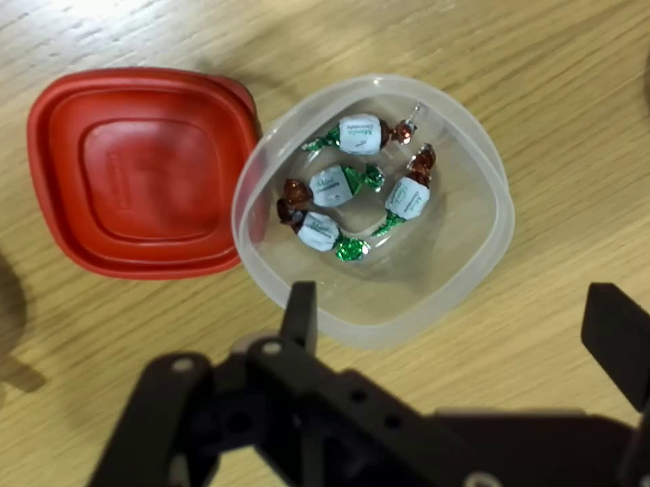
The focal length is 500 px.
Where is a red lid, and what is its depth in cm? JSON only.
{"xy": [149, 182], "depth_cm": 26.3}
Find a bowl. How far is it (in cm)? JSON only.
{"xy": [503, 202], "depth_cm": 22.7}
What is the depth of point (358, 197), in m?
0.290
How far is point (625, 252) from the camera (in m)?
0.343
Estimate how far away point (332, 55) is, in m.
0.255
